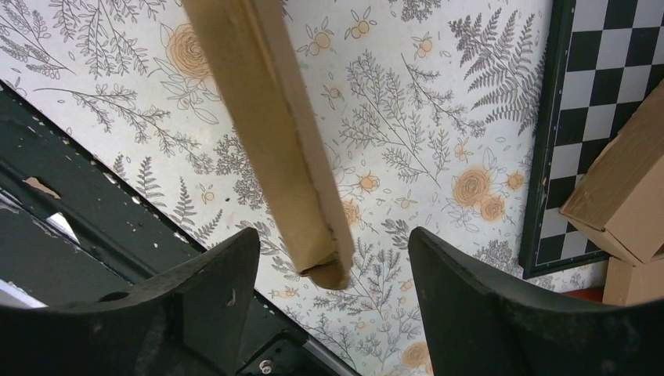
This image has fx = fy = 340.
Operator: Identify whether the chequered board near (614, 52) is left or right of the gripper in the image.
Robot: Right
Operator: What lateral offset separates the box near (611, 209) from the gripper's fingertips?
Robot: 27.4 centimeters to the right
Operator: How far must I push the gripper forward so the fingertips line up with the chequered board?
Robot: About 23.3 centimeters
